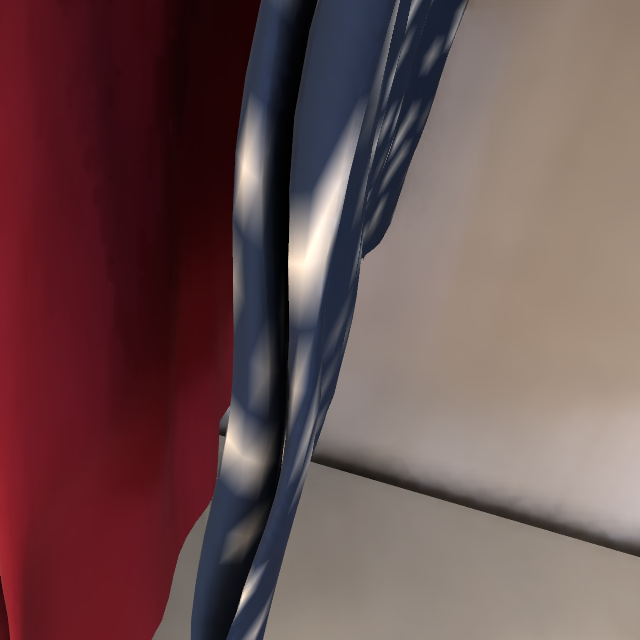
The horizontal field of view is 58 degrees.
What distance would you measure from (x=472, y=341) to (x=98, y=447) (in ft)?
1.49

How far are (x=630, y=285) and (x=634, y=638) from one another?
34.7 cm

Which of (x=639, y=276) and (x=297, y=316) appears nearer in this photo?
(x=297, y=316)

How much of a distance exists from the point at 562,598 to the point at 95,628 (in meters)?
0.50

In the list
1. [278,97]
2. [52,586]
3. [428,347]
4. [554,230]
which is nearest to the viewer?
[278,97]

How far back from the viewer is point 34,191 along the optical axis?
12.6 cm

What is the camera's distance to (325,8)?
0.08m

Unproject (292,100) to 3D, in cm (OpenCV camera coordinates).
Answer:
(-0.5, -4.1, 10.6)

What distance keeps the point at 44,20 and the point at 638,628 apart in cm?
69.6

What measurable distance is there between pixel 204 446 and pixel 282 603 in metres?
0.24

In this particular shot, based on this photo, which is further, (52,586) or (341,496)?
(341,496)

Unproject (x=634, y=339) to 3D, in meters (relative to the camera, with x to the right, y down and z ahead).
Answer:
(0.300, 0.019, 0.547)

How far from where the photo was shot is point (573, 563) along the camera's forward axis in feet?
2.05

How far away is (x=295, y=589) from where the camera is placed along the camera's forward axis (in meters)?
0.54

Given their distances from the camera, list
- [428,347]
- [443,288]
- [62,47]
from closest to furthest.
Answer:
[62,47] < [443,288] < [428,347]

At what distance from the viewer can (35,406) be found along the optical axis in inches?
6.08

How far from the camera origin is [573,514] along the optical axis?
2.218 feet

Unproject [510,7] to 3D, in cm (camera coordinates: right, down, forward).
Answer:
(14.3, -23.5, 43.2)

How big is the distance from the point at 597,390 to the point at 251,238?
1.860 feet

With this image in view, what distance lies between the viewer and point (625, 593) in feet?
1.98

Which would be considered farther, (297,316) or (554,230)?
(554,230)

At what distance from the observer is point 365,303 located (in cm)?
58.8

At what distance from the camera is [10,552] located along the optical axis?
0.17 metres
